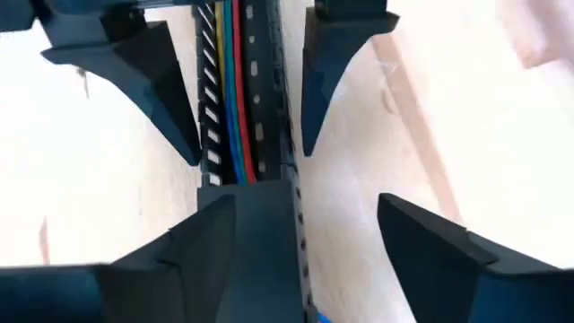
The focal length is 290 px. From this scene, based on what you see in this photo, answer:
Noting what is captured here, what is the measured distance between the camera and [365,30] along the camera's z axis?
109 millimetres

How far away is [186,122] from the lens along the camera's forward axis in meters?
0.155

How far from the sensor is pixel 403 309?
16.9 cm

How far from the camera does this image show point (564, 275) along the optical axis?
1.74 inches

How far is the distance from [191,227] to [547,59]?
0.246m

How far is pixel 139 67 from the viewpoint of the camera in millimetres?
121

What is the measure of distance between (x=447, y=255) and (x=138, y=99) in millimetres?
134

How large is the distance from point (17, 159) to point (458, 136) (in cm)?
32.3

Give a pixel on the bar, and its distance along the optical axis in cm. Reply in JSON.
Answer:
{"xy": [268, 260], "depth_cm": 13.6}

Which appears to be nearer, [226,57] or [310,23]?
[310,23]

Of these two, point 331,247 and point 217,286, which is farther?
point 331,247

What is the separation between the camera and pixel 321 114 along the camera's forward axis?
14.4 centimetres

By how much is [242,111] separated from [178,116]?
0.041m

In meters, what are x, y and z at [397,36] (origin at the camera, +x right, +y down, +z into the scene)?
(0.081, -0.090, 0.210)

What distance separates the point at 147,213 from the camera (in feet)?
0.659

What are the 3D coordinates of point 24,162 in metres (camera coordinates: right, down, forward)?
(-0.201, 0.002, 0.223)

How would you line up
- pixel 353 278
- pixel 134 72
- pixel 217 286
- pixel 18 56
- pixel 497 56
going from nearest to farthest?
pixel 217 286 < pixel 134 72 < pixel 353 278 < pixel 497 56 < pixel 18 56

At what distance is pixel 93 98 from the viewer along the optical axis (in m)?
0.229
